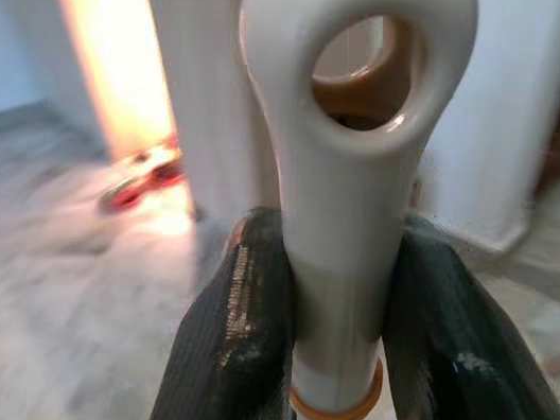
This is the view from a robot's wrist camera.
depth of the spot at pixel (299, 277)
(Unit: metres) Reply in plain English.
Seen from the camera, the spot at pixel (299, 277) lies at a depth of 0.076 metres.

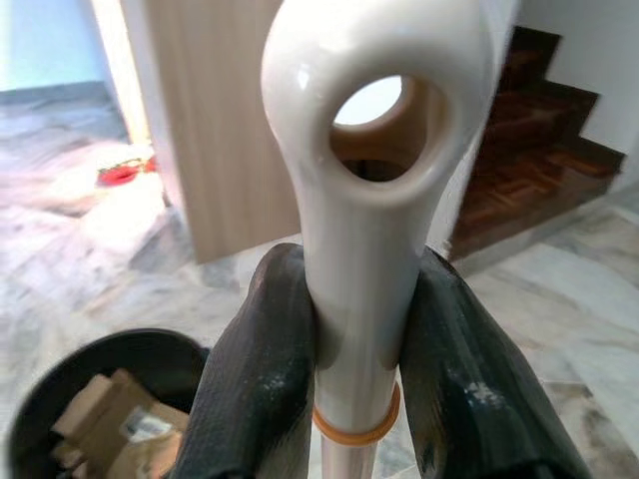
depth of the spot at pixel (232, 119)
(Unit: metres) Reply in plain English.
Seen from the camera, the spot at pixel (232, 119) lies at a depth of 1.072 metres.

